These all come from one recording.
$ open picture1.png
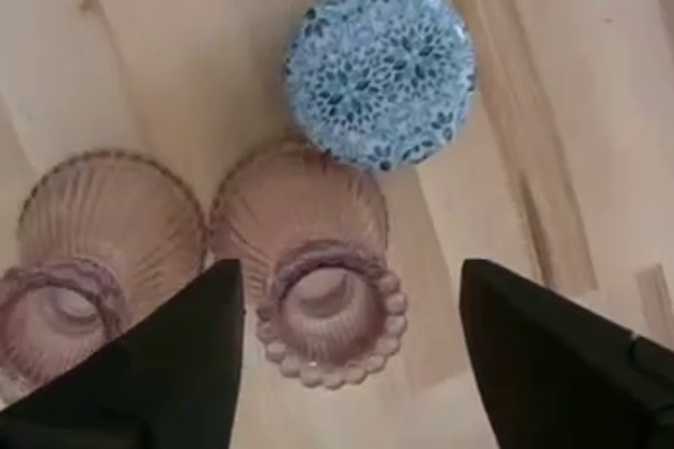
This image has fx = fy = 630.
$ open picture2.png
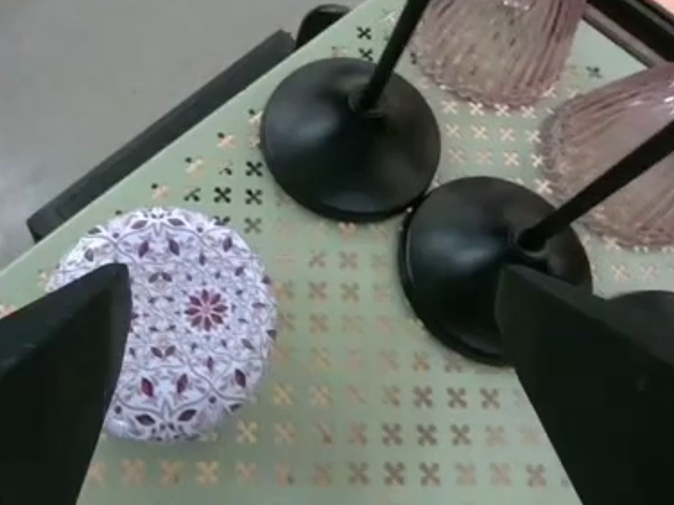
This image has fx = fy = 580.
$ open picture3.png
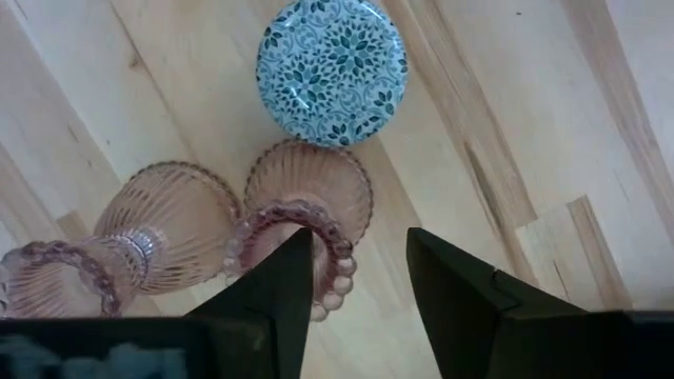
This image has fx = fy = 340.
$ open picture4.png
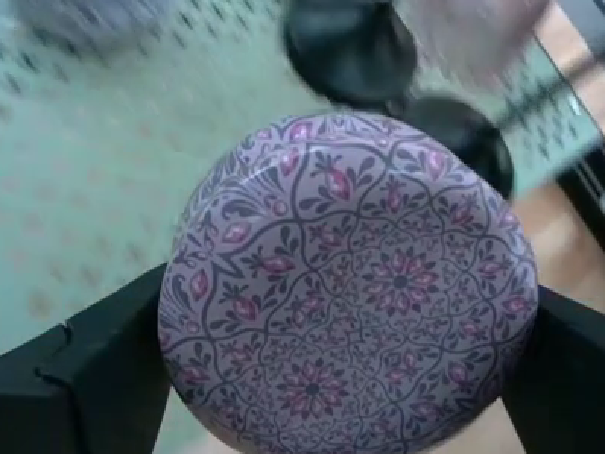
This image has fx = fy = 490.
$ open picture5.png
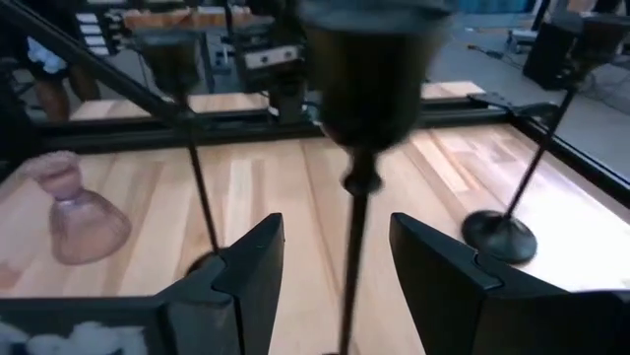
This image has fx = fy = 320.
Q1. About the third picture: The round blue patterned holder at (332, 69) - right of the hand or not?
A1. No.

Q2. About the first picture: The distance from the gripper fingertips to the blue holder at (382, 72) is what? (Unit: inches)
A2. 4.2

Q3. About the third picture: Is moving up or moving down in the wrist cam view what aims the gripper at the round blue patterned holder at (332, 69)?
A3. up

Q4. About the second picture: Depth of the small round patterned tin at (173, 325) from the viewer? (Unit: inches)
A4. 6.0

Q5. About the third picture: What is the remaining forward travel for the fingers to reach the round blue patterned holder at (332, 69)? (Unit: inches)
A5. 2.0

